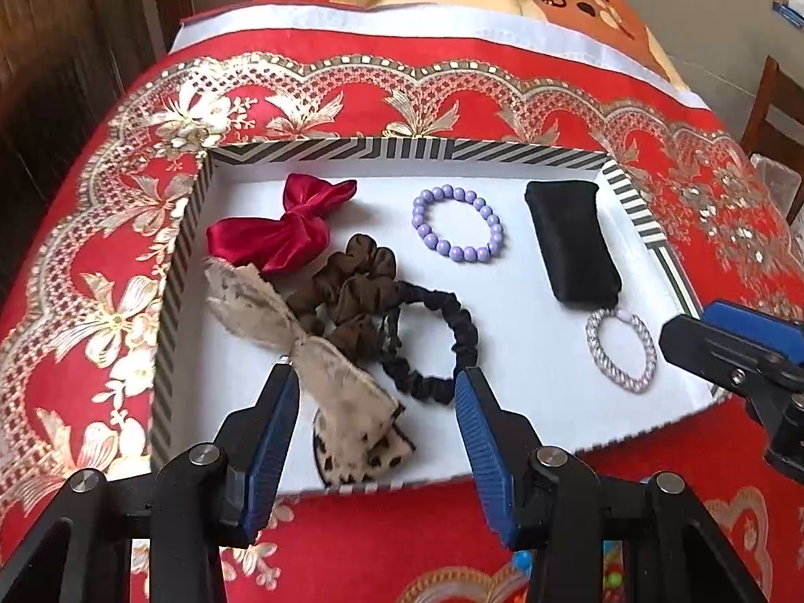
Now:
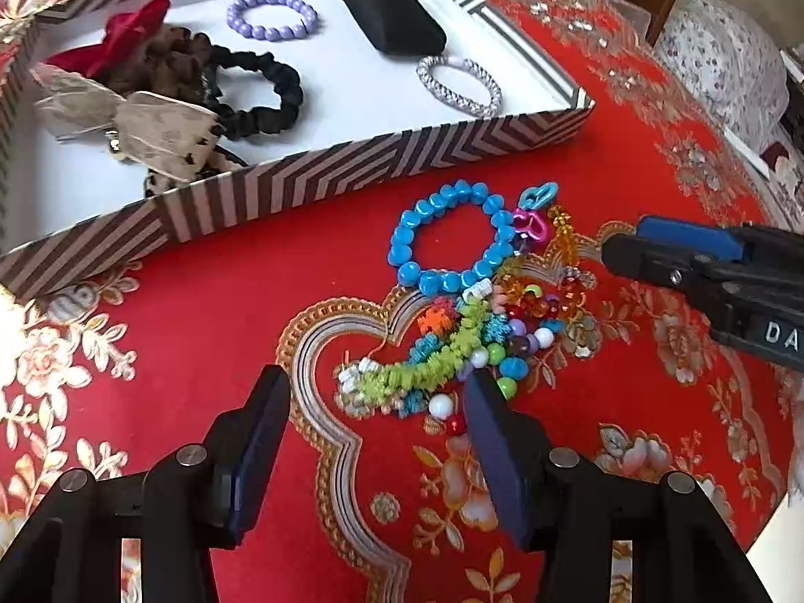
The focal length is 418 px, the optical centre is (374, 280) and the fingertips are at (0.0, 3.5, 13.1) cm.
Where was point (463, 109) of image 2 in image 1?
[619, 384]
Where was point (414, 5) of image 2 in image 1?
[597, 241]
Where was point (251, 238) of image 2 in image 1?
[402, 501]
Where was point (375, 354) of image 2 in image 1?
out of view
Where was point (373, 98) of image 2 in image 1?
[541, 360]
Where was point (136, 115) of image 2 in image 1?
[316, 365]
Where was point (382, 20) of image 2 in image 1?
[564, 258]
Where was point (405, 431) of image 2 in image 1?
out of view
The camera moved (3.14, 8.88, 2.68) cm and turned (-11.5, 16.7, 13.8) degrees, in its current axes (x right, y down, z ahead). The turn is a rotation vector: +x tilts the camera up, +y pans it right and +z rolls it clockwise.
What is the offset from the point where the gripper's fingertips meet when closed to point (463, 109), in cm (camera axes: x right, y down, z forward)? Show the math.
Same point in image 1: (619, 384)
Lens distortion: too large to triangulate
Estimated depth: about 23.5 cm
Right of the camera: about 5.4 cm
Down from the camera: about -10.4 cm
Offset = (right, down, depth) - fingertips = (5.4, -10.4, 23.5) - (0.0, 3.5, 13.1) = (5.4, -13.9, 10.4) cm
Is that point where the fingertips would close? no
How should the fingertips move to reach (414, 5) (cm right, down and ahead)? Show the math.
Same point in image 1: (597, 241)
Lens distortion: too large to triangulate
Estimated depth: about 24.2 cm
Right of the camera: about 2.7 cm
Down from the camera: about -18.9 cm
Offset = (right, down, depth) - fingertips = (2.7, -18.9, 24.2) - (0.0, 3.5, 13.1) = (2.7, -22.4, 11.1) cm
Is that point where the fingertips would close? no
